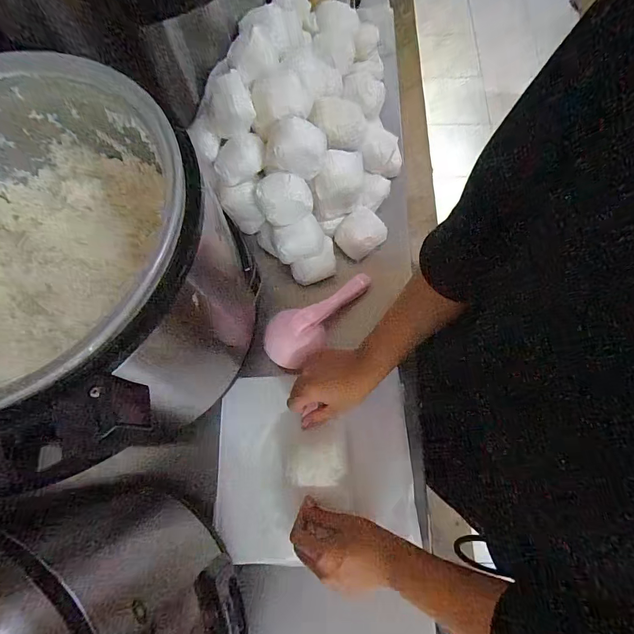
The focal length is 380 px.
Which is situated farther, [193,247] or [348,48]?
[348,48]

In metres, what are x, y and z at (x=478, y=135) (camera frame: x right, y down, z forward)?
(0.782, -0.877, 1.814)

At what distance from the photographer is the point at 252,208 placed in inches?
23.49

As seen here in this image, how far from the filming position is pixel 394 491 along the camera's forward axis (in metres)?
0.546

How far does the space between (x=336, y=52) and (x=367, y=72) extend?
79 mm

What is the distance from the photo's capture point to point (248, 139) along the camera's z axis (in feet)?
1.835

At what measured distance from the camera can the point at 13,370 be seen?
44.2 centimetres

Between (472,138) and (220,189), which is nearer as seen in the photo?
(220,189)

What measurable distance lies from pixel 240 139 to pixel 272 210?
0.113 meters

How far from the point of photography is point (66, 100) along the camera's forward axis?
1.288 ft

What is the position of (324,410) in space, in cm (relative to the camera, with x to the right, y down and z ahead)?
(1.1, 13.1, 52.6)

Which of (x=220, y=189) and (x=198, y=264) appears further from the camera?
(x=220, y=189)

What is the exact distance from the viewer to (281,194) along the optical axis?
554 millimetres

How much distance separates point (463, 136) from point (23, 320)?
1.925 m

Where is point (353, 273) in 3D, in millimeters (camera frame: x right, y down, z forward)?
(65, -76, 659)

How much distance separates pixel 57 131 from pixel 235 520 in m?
0.529

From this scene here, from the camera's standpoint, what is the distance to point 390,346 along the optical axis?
0.497 metres

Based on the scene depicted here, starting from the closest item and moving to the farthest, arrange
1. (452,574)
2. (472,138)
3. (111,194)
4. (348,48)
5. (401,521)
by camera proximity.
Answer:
(452,574), (111,194), (401,521), (348,48), (472,138)

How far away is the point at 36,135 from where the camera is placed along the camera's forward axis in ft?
1.420

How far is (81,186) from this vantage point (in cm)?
44.9

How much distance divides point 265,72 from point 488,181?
0.373 metres

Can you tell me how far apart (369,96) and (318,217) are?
0.837 feet

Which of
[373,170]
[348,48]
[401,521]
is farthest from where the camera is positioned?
[348,48]
